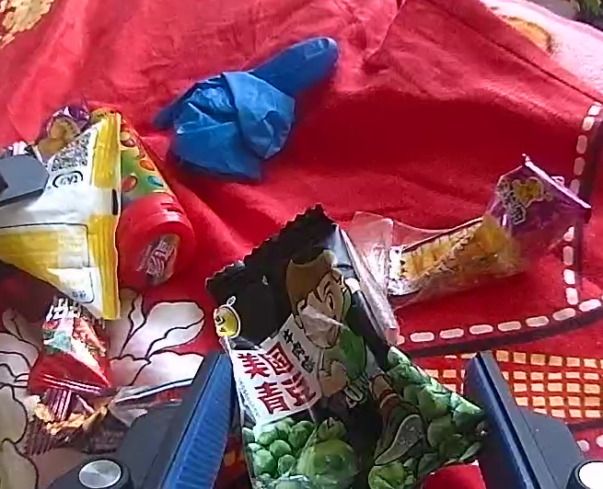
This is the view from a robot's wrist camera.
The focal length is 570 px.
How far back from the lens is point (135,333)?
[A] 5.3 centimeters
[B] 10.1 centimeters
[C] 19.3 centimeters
C
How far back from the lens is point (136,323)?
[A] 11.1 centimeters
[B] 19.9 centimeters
B
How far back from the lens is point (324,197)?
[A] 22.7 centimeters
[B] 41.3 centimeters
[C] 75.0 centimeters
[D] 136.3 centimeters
A
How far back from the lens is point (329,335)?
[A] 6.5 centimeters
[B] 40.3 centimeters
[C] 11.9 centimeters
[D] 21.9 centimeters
C
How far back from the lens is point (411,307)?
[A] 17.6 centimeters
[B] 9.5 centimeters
A
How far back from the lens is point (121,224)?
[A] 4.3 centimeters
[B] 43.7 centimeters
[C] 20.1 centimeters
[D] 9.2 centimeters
C
